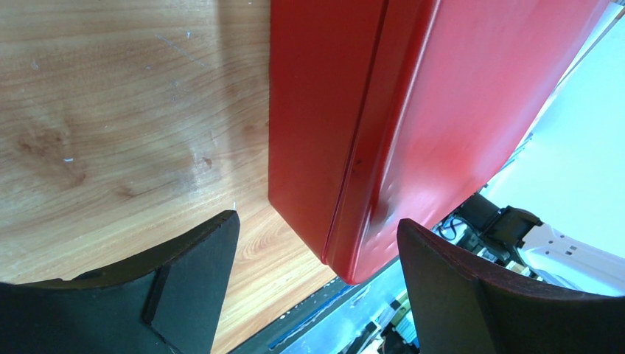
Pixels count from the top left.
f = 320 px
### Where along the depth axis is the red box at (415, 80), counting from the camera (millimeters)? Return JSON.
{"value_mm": 89}

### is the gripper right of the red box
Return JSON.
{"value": false}

